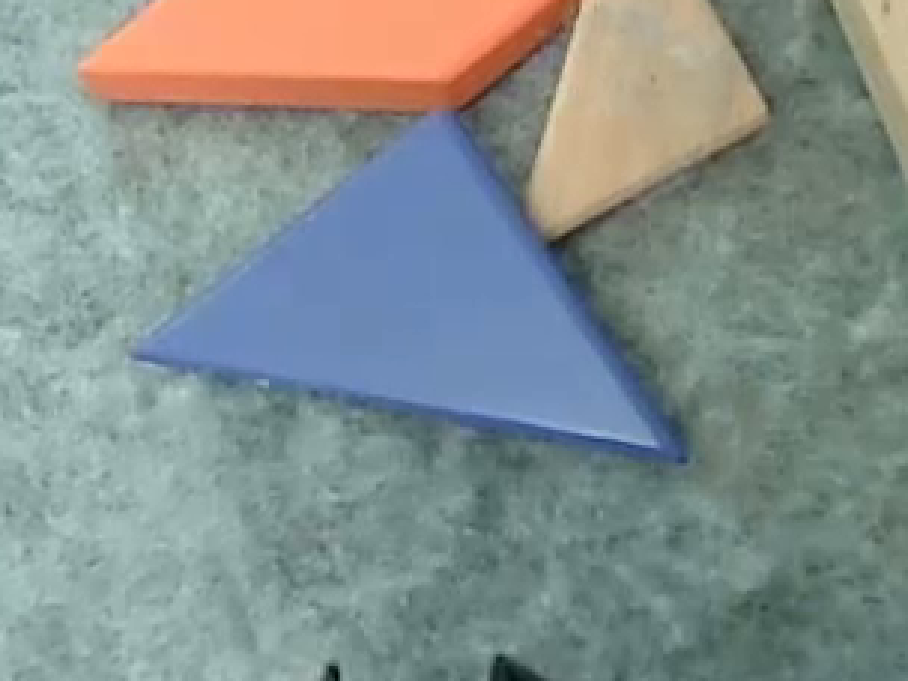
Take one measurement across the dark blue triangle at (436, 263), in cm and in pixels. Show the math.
True size ≈ 3.3 cm
Edge pixels: (408, 411), (462, 130)
Size in pixels = sqrt((462 - 408)^2 + (411 - 130)^2) = 286 px
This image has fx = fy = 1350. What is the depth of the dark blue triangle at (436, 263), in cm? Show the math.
Distance from the camera = focal length * true size / size in pixels = 1350 * 3.3 / 286 = 15.6 cm
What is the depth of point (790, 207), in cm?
16.1
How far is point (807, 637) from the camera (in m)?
0.149
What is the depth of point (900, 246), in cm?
15.8
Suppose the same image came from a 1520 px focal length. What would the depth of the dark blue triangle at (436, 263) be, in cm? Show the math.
Distance from the camera = focal length * true size / size in pixels = 1520 * 3.3 / 286 = 17.5 cm
